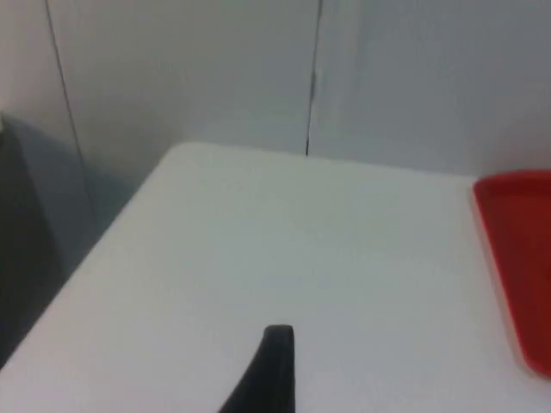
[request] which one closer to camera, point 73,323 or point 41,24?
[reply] Point 73,323.
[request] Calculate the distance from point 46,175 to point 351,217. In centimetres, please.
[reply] About 56.5cm.
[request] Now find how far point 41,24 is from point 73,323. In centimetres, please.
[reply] About 46.1cm.
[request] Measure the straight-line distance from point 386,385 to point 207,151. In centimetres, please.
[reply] About 47.2cm.
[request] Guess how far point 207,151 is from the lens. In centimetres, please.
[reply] About 82.4cm.
